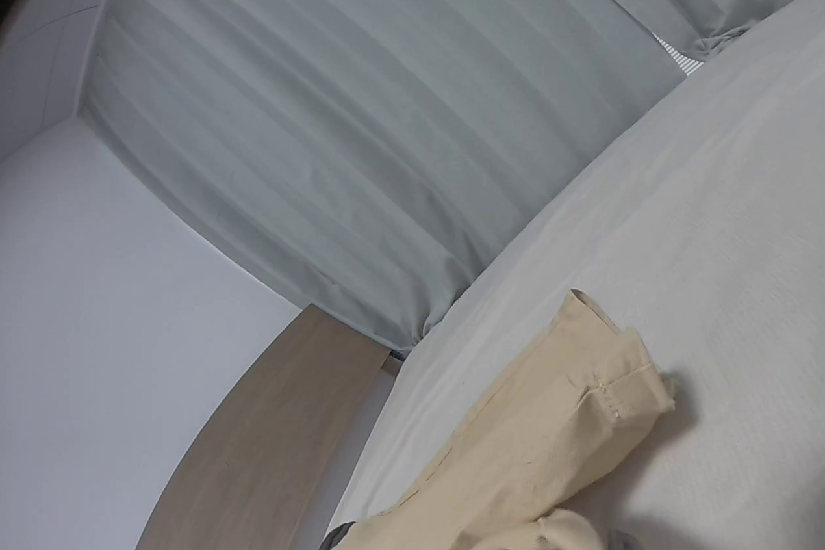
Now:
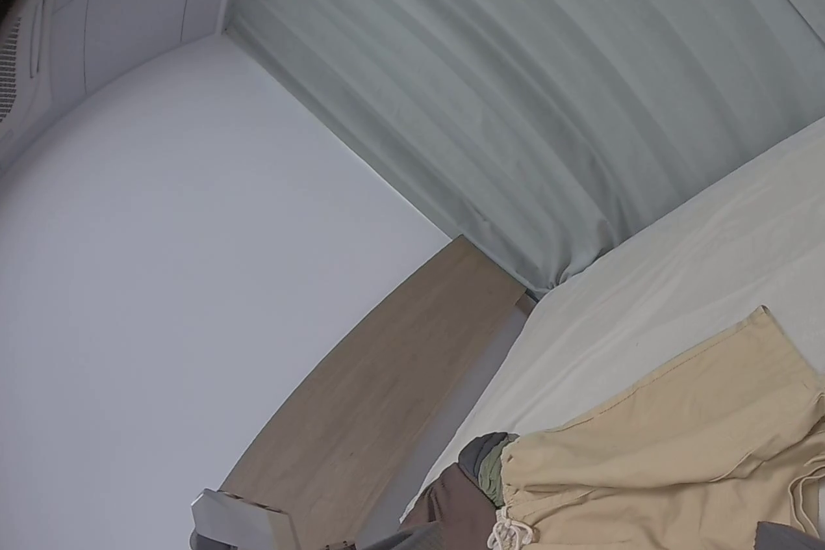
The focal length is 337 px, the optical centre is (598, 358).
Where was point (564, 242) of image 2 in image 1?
[418, 291]
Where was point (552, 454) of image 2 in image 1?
[354, 548]
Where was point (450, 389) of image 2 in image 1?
[318, 478]
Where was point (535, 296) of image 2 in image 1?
[400, 355]
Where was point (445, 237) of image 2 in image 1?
[295, 309]
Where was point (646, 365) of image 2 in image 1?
[467, 406]
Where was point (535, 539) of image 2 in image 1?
out of view
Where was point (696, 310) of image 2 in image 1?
[518, 323]
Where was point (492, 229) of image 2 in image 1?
[342, 291]
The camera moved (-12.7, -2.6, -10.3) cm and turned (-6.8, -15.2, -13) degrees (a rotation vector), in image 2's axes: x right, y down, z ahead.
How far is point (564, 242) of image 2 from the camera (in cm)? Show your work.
Match in image 1: (418, 291)
Lens distortion: too large to triangulate
Depth by eye ≈ 132.8 cm
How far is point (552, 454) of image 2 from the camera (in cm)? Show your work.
Match in image 1: (354, 548)
Lens distortion: too large to triangulate
Depth by eye ≈ 42.6 cm
